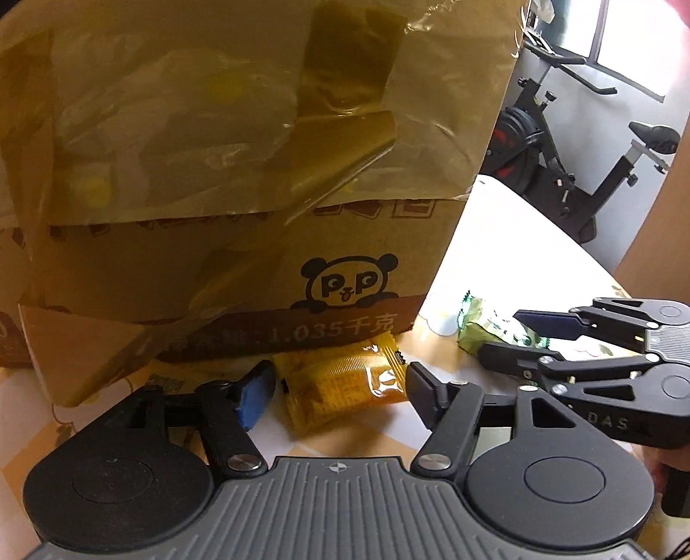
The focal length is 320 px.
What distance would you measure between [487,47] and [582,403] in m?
0.15

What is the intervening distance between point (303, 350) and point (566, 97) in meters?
1.67

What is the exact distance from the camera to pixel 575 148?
1.07 meters

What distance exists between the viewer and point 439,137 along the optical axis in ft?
0.35

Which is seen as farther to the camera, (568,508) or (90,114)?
(90,114)

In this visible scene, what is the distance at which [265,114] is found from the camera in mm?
84

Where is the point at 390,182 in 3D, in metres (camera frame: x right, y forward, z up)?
(0.020, 0.115, 0.041)

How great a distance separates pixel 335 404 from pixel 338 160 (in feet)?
0.35

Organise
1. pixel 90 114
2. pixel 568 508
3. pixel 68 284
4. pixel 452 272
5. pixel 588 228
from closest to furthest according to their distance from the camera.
pixel 568 508 → pixel 90 114 → pixel 68 284 → pixel 452 272 → pixel 588 228

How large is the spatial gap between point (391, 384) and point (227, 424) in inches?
3.96

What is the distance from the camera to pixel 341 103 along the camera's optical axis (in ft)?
0.29

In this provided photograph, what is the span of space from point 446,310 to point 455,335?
2.3cm

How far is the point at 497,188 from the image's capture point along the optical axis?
44.2cm

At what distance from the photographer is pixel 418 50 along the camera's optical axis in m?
0.08

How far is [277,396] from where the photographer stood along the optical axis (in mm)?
155

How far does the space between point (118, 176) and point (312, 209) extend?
6.9cm

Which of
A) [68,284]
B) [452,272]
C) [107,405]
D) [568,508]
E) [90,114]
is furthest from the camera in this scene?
[452,272]

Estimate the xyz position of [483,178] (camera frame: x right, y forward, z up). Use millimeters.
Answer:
(239, 462, 183)

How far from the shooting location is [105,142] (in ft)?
0.23

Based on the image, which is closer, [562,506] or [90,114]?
[562,506]

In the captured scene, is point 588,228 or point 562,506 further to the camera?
point 588,228

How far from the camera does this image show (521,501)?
0.04m

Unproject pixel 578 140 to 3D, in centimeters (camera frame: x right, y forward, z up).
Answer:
(111.8, 103.7, 69.8)
